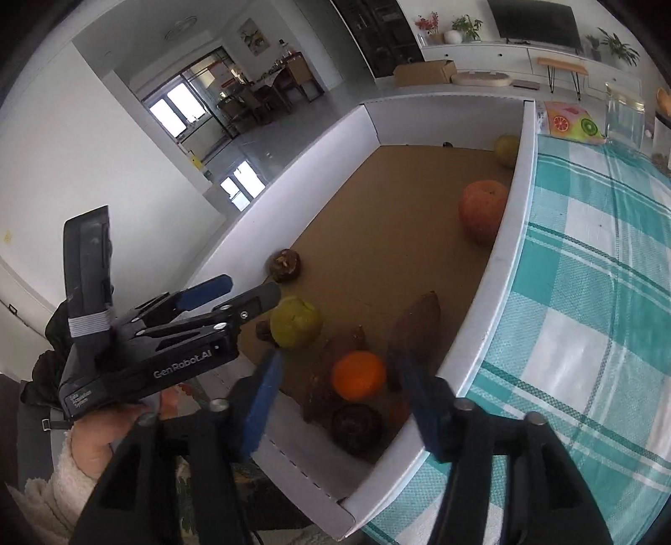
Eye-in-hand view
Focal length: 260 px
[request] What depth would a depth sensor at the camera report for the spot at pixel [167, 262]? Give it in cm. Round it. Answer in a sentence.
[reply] In this image, the depth of the spot at pixel [167, 262] is roughly 159 cm.
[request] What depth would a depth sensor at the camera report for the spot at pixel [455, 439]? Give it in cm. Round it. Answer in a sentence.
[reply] In this image, the depth of the spot at pixel [455, 439] is roughly 6 cm.
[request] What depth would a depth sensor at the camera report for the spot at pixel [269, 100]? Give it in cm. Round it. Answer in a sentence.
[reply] In this image, the depth of the spot at pixel [269, 100] is roughly 325 cm.
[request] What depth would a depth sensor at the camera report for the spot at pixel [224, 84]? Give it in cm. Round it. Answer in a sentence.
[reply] In this image, the depth of the spot at pixel [224, 84] is roughly 345 cm.
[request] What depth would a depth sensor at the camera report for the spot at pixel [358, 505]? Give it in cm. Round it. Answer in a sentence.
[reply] In this image, the depth of the spot at pixel [358, 505] is roughly 9 cm.
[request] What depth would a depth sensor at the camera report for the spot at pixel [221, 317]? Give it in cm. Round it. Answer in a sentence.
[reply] In this image, the depth of the spot at pixel [221, 317] is roughly 14 cm.
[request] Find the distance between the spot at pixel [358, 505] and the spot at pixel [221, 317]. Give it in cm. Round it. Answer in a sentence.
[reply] Going straight from the spot at pixel [358, 505] to the spot at pixel [221, 317] covers 13 cm.
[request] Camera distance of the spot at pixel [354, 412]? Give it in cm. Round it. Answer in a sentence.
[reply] Relative to the camera, the spot at pixel [354, 412] sits at a depth of 19 cm.
